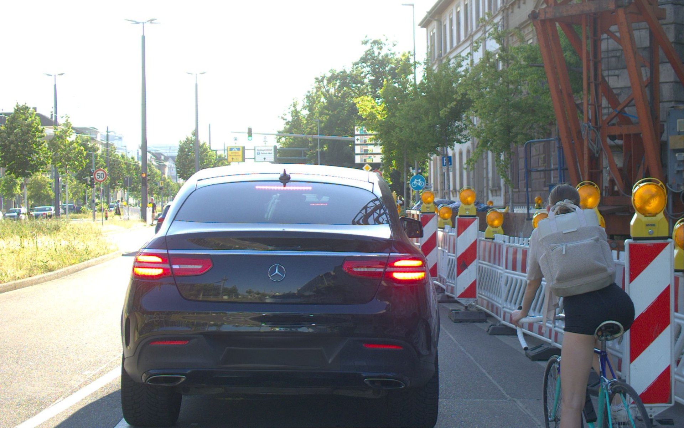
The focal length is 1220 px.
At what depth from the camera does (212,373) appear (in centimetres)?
696

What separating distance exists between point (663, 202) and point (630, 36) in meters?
3.21

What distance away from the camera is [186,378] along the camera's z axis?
7012 mm

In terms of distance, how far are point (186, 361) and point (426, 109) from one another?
37361 mm

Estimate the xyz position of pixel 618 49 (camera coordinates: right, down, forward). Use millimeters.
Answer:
(4025, -2300, 17646)

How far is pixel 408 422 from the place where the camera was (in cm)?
739

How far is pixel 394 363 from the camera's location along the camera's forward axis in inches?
275

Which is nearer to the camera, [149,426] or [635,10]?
[149,426]

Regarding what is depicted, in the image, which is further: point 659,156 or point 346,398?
point 659,156

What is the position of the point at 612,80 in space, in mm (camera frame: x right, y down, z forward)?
(3561, -1673, 15908)

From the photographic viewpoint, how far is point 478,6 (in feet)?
198

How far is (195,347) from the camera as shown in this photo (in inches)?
277

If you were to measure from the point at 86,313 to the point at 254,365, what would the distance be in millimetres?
9132

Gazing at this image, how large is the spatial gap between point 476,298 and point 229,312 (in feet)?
28.5

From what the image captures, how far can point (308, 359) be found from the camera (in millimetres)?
6949

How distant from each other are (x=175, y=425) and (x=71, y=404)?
1.39 meters

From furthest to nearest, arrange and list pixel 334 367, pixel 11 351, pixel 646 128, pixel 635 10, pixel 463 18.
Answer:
pixel 463 18
pixel 646 128
pixel 635 10
pixel 11 351
pixel 334 367

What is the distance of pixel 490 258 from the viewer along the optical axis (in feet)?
51.2

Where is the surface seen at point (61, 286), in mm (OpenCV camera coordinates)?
(-4626, 1258, 20269)

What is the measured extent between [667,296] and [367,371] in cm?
193

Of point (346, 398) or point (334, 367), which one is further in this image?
point (346, 398)

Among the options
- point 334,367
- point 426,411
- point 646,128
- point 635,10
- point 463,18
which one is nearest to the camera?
point 334,367

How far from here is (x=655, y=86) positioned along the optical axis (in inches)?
599
